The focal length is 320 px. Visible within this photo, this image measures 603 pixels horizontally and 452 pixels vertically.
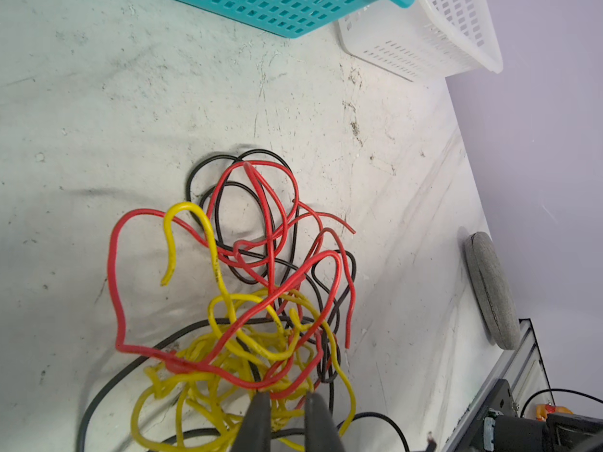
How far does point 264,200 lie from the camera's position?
0.775ft

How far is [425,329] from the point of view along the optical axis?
36.6 centimetres

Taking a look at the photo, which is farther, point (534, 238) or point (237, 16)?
point (534, 238)

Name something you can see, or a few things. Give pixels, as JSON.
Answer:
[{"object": "cables", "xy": [253, 344]}]

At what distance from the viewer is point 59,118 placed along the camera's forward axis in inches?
6.44

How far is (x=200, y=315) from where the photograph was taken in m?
0.19

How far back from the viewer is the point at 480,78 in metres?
0.63

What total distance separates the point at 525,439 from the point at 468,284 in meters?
0.18

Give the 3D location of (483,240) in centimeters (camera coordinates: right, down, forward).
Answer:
(26.3, 1.9, 47.8)

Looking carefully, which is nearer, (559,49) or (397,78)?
(397,78)

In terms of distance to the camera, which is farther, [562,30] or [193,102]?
[562,30]

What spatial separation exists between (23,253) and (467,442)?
437mm

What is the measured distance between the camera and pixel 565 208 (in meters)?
0.58

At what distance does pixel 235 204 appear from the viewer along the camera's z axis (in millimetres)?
227

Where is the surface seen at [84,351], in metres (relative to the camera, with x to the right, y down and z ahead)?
(-0.103, 0.055, 0.150)

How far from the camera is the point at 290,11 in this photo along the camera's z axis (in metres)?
0.26

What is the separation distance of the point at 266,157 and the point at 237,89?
5.4 cm

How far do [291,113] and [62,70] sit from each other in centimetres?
16.9
